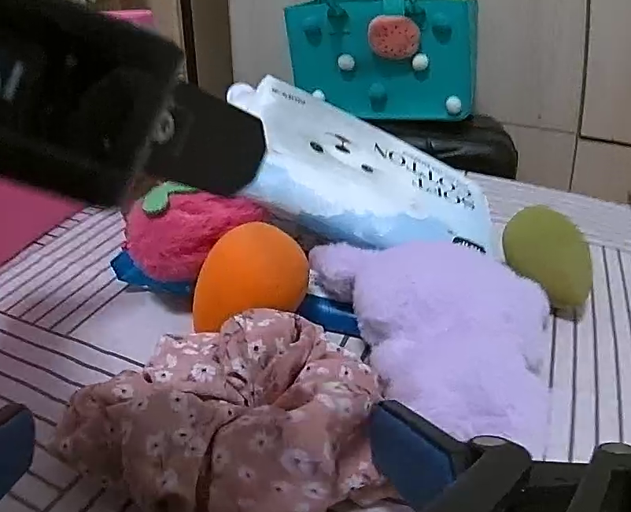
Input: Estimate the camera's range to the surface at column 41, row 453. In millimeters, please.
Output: 168 mm
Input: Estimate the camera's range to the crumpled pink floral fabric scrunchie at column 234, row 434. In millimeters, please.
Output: 134 mm
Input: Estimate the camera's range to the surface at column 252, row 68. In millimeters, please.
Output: 1158 mm
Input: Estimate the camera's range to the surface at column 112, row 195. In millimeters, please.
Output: 72 mm
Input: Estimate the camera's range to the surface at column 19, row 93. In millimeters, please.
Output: 64 mm
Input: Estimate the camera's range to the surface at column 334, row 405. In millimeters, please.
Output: 144 mm
